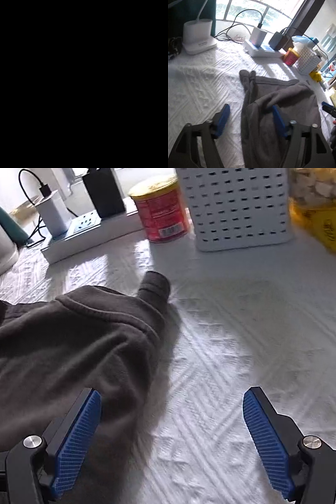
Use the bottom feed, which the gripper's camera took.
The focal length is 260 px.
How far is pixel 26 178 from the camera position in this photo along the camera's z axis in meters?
1.406

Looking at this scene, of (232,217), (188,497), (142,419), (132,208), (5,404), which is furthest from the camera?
(132,208)

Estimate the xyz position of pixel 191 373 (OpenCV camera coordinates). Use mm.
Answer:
(15, 24, 162)

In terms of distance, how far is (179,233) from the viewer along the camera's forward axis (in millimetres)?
262

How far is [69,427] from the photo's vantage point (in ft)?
0.281

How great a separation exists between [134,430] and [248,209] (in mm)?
189

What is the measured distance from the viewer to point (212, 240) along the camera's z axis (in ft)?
0.729

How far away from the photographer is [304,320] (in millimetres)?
157

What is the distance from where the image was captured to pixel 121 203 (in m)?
0.284

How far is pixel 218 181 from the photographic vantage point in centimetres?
17.5

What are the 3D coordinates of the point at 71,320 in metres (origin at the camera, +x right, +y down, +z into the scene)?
(-0.070, -0.011, 0.177)

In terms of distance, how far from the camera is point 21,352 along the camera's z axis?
0.193 meters

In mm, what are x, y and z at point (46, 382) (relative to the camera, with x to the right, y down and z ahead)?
(-87, 34, 168)

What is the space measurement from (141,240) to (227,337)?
0.178 meters

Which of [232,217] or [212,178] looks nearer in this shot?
[212,178]

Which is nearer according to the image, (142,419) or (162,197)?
(142,419)

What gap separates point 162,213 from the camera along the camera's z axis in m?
0.241

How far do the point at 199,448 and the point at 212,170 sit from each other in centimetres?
19.4

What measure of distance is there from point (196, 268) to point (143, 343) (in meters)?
0.102

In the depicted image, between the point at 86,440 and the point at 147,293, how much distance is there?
112 mm

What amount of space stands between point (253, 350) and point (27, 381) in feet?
0.544

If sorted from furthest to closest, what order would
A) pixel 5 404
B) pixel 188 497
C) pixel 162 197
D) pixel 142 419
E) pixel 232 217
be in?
pixel 162 197, pixel 232 217, pixel 5 404, pixel 142 419, pixel 188 497

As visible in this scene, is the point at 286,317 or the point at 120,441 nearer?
the point at 120,441
